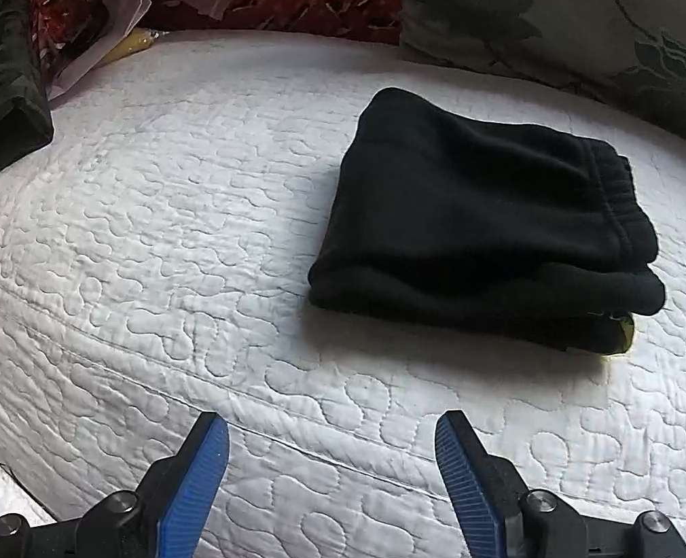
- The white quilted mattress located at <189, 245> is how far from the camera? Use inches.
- The depth is 9.7 in.
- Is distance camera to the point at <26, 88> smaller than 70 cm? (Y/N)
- Y
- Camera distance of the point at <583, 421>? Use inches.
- Depth: 6.8 in.
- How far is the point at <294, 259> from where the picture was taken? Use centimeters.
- 23.7 cm from the camera.
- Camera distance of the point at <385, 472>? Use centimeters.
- Close to 16.8 cm.
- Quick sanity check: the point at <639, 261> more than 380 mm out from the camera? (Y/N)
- N
